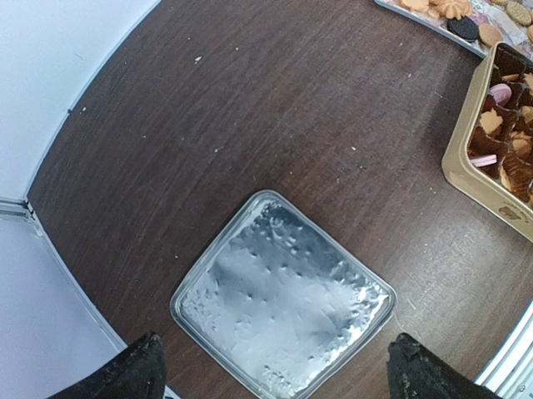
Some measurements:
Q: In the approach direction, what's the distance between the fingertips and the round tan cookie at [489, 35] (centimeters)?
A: 26.7 cm from the fingertips.
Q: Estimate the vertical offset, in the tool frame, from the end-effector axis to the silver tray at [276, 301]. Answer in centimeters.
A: The gripper's vertical error to the silver tray at [276, 301], expressed in its own frame, is 11.6 cm down.
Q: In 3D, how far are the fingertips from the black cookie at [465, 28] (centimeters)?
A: I estimate 41.3 cm.
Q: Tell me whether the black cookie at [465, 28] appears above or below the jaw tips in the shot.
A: The black cookie at [465, 28] appears above the jaw tips in the shot.
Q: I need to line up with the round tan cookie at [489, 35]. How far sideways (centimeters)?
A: It comes to 28.9 cm to the right.
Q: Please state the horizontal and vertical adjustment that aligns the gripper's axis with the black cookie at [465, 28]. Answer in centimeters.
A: It's 24.5 cm to the right and 19.5 cm up in the gripper's frame.
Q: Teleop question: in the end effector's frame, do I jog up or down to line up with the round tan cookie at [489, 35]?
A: Shift up.
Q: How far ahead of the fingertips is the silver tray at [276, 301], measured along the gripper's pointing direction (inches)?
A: The silver tray at [276, 301] is 6.0 in ahead.
